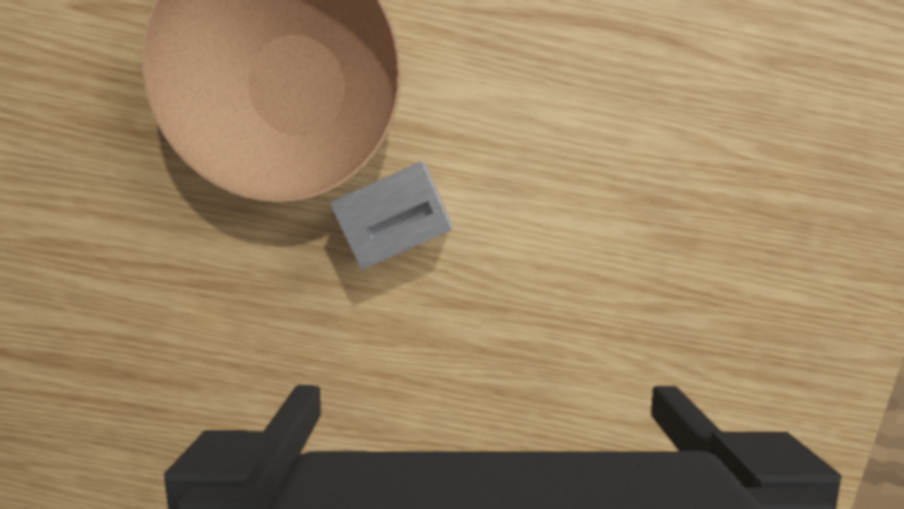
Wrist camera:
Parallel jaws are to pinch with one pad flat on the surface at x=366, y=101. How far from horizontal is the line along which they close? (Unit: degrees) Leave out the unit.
55
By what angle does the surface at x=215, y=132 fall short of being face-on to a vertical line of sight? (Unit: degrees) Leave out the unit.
41
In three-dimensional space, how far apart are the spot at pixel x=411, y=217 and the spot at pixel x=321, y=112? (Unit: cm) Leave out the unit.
12
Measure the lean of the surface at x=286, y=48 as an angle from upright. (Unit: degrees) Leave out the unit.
90
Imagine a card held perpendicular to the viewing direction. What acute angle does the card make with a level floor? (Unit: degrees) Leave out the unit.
9
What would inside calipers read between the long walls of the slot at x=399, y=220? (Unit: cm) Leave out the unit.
1
